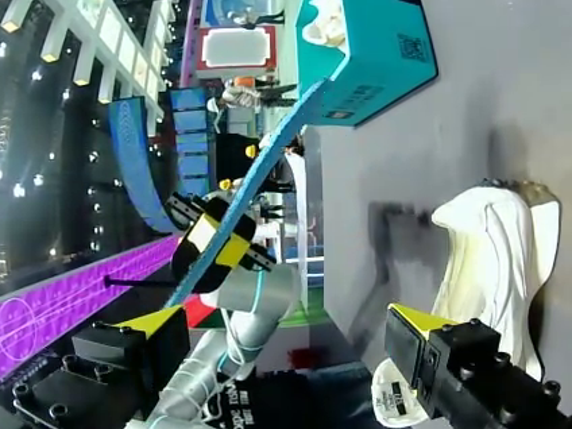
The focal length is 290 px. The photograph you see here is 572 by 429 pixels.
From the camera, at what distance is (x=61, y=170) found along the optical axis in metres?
4.892

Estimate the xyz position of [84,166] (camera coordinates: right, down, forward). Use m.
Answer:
(-4.896, -1.132, 5.622)

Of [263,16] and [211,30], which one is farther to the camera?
[211,30]

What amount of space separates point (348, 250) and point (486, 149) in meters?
0.556

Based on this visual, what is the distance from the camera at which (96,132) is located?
5.837 metres

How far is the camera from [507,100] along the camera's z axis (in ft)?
0.720

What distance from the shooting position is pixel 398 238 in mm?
502

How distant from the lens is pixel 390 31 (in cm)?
31.6

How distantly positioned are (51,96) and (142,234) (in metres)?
4.866

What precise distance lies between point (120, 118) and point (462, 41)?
311.24 inches

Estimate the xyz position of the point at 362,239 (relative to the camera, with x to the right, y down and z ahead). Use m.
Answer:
(0.187, 0.062, 0.686)

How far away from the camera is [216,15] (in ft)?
20.639

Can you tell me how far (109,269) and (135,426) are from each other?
7.771 metres

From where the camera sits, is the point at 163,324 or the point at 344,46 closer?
the point at 163,324

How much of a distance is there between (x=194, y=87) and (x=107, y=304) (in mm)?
6604

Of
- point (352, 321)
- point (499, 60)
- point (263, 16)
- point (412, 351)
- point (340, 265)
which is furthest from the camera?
point (263, 16)

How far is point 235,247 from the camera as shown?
22.9 cm

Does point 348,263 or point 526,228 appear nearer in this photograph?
point 526,228

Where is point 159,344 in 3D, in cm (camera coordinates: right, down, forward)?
(-4.3, 4.5, 8.4)

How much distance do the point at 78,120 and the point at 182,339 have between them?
7.380 m

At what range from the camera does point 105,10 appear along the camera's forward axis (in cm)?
478.6

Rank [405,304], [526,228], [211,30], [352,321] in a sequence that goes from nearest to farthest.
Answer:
[526,228] < [405,304] < [352,321] < [211,30]

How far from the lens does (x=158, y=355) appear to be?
0.083 metres
